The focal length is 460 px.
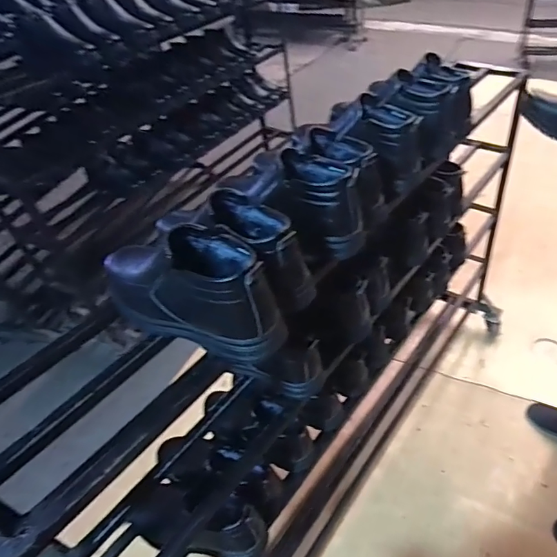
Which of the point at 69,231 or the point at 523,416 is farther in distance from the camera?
the point at 69,231

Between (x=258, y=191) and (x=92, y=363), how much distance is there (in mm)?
344

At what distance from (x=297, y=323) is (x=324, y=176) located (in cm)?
22.6

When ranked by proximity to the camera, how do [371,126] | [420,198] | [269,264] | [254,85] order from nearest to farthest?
[269,264] < [371,126] < [420,198] < [254,85]

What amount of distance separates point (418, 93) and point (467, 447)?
3.755ft

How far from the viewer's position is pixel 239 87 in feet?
6.742

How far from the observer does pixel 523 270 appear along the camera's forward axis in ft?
6.638

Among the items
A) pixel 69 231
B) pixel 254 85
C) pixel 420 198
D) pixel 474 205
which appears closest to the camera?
pixel 420 198

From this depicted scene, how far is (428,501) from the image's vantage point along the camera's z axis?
1325 millimetres

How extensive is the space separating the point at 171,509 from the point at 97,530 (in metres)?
0.262

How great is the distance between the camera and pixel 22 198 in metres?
1.709

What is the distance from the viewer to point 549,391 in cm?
149.9

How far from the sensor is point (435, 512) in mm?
1299

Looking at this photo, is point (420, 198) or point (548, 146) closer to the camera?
point (420, 198)

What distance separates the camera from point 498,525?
1223mm

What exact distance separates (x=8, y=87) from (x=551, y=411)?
2.058 m

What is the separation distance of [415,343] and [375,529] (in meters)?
0.702

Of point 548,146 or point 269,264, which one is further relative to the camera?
point 548,146

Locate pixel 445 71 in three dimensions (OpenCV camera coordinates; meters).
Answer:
(0.358, -0.432, 0.934)

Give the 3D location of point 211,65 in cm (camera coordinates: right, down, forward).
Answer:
(-25.3, -90.2, 208.7)

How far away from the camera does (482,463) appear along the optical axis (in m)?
1.372

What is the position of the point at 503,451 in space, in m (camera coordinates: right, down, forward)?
(0.761, 0.581, 1.385)

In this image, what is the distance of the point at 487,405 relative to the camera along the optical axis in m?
1.524
